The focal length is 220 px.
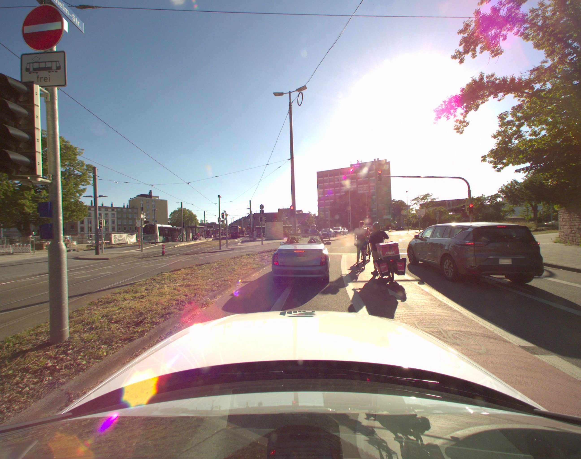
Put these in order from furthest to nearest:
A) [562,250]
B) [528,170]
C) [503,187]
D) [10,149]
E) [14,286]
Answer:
1. [503,187]
2. [528,170]
3. [562,250]
4. [14,286]
5. [10,149]

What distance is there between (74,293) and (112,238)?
35502 mm

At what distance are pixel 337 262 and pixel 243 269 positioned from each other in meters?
4.19

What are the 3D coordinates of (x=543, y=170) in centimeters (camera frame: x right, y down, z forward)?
(1380, -315, 1208)

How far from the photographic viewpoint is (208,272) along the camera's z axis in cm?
723

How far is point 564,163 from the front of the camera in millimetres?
11972

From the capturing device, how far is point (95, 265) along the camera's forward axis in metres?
12.3

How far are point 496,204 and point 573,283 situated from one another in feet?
301

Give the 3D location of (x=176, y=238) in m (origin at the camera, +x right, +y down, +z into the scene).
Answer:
(-22.58, 1.94, 41.78)

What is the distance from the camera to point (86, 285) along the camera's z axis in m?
6.97

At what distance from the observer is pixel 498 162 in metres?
11.3

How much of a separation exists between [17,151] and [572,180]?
2071 cm

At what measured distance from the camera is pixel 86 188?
42.3 meters

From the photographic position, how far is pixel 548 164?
40.1 feet

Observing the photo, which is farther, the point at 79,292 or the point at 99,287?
the point at 99,287

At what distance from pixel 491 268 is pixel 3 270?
70.1 feet

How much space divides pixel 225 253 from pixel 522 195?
2065 cm

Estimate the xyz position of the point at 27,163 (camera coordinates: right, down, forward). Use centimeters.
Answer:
(-308, -74, 250)

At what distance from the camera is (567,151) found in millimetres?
11941

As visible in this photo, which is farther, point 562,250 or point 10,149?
point 562,250

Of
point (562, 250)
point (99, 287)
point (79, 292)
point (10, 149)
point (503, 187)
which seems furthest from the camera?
point (503, 187)

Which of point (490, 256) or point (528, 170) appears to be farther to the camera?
point (528, 170)

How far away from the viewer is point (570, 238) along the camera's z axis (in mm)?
13571
